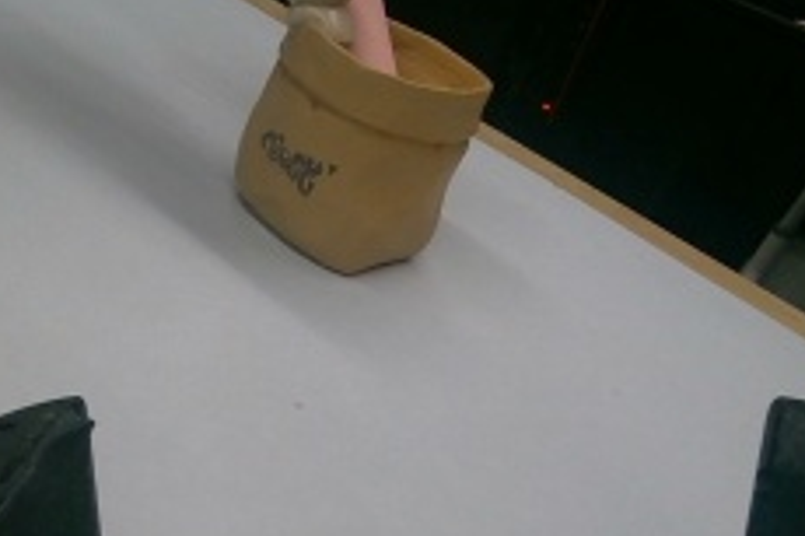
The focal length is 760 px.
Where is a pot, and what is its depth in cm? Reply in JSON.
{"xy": [362, 134], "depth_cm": 26.0}
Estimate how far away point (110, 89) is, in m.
0.362
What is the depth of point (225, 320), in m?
0.249
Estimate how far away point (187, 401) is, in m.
0.214
